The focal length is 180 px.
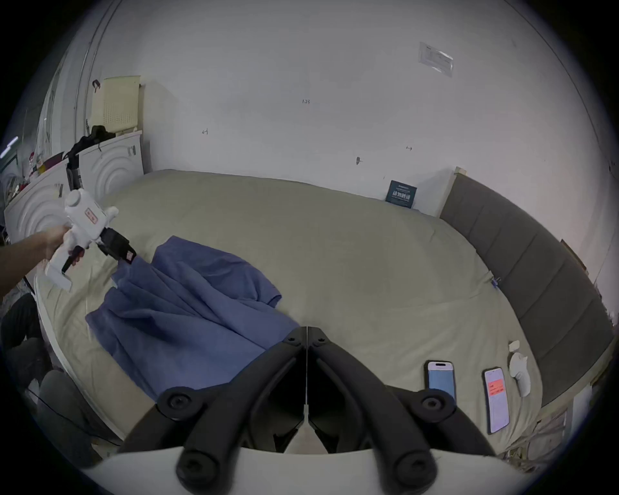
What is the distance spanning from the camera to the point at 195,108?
31.91 inches

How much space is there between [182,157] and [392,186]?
4.758 feet

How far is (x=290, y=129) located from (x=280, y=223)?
65.6 centimetres

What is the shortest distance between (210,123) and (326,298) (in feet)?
4.030

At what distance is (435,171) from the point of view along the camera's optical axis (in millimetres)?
877

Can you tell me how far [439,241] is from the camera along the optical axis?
0.622 meters

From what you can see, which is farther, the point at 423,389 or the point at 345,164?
the point at 345,164

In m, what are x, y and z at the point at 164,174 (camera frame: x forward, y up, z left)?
(0.933, 0.507, 0.998)

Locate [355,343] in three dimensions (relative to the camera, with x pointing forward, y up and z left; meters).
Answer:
(0.290, -0.168, -0.081)

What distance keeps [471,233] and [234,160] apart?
1366 mm

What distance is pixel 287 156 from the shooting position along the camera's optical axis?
3.187 feet

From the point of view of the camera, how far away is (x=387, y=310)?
1.162 ft

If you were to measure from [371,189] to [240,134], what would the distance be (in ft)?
2.815

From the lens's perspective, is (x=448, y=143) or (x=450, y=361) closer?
(x=450, y=361)

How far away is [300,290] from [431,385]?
1.054ft

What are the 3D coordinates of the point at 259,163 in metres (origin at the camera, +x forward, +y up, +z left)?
(1.010, 0.512, 0.305)

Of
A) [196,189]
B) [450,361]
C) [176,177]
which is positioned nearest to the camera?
[450,361]

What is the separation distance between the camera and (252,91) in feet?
2.478

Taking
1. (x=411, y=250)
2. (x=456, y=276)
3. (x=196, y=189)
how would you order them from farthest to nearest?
1. (x=196, y=189)
2. (x=411, y=250)
3. (x=456, y=276)

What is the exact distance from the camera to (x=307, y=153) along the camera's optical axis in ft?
3.119

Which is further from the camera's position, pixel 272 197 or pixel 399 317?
pixel 272 197

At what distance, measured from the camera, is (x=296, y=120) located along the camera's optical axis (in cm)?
84.7

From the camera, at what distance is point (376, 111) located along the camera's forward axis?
29.89 inches
